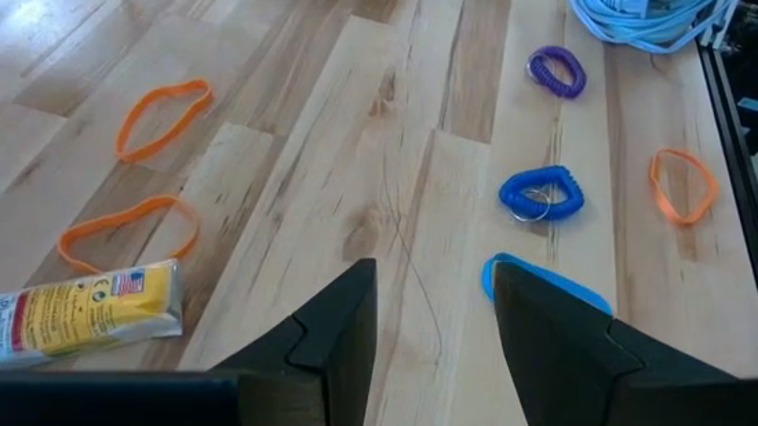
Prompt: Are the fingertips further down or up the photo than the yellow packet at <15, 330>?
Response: Up.

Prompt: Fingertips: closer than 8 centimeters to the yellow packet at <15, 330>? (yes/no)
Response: No.

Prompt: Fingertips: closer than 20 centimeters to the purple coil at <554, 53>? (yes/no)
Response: No.

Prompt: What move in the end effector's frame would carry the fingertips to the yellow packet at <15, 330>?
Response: Left by 17.3 centimeters, down by 5.9 centimeters and forward by 6.3 centimeters.

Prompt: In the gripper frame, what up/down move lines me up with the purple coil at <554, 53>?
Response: Up by 5.1 centimeters.

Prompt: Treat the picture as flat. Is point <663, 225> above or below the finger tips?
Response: Above.

